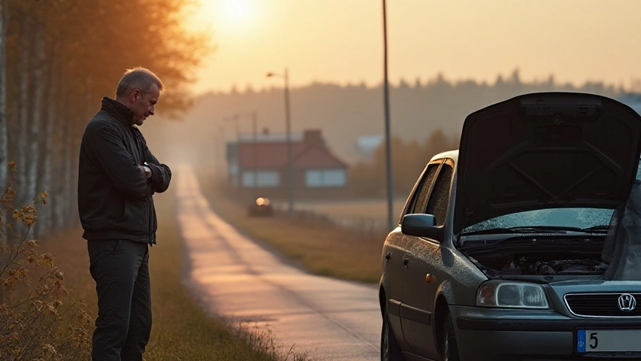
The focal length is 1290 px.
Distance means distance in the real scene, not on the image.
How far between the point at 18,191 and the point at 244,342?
2123 cm

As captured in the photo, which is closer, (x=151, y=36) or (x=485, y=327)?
(x=485, y=327)

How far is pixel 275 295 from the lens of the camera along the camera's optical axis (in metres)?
23.2

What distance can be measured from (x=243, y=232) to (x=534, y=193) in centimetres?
5245

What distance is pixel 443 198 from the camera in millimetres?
9337

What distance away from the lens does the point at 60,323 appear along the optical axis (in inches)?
446

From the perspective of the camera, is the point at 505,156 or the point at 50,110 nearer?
the point at 505,156

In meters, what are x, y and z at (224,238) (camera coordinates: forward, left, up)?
(54.61, 4.07, -2.47)

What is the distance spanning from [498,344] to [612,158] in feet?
6.87

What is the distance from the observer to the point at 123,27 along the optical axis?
103 ft

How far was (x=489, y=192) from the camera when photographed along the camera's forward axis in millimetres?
9180

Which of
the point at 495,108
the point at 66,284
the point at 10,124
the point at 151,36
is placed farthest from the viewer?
the point at 10,124

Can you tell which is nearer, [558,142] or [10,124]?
[558,142]

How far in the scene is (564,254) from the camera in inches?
363

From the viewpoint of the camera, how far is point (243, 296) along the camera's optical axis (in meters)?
23.2

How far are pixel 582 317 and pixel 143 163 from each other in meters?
2.77

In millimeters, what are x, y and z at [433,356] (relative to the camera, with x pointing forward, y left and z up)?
(8631, -756, -1175)

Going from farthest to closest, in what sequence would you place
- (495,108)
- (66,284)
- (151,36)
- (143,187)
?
(151,36) → (66,284) → (495,108) → (143,187)

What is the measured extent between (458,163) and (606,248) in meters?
1.16

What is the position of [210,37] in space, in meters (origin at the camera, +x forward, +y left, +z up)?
(34.69, 2.95, 3.83)

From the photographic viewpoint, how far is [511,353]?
25.0 ft

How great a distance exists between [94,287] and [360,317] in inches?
192

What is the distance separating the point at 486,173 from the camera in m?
9.08
